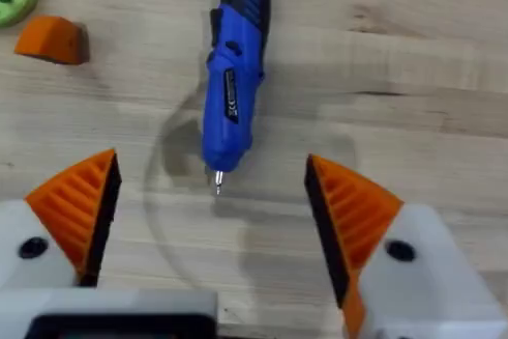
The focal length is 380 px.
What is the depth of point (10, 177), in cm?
39.4
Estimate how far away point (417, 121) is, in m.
0.39
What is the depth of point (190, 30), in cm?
37.5
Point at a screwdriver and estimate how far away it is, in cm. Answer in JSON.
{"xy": [237, 71], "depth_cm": 34.0}
